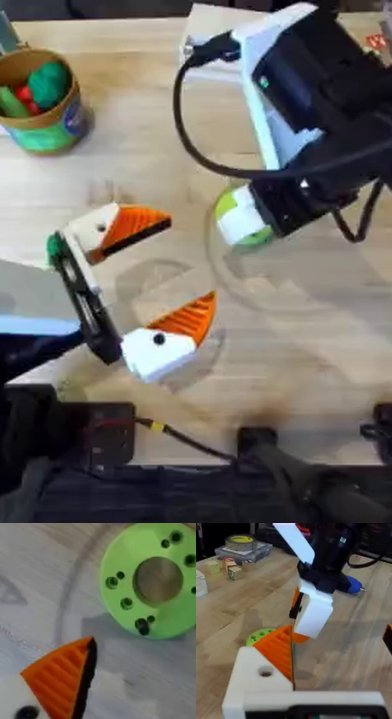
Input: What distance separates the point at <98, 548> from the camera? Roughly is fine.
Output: 25 cm
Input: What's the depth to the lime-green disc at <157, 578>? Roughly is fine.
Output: 24 cm
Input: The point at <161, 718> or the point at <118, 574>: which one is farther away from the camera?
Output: the point at <161, 718>
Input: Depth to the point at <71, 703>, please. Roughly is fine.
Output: 16 cm
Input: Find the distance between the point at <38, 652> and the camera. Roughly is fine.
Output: 28 cm
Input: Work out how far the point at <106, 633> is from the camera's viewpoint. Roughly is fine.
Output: 26 cm
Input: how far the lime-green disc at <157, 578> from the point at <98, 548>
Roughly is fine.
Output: 5 cm
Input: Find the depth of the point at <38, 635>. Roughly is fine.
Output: 28 cm
